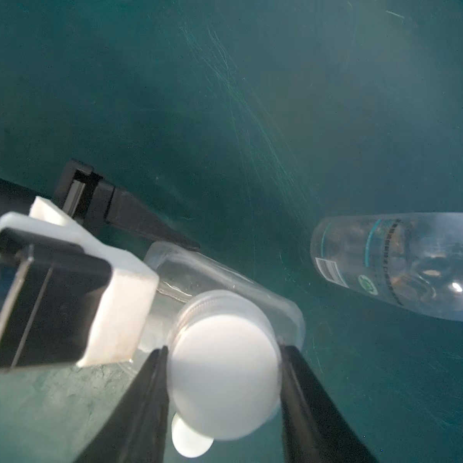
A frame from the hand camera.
In this image, the depth of the white cap at [222, 385] is roughly 3.4 inches.
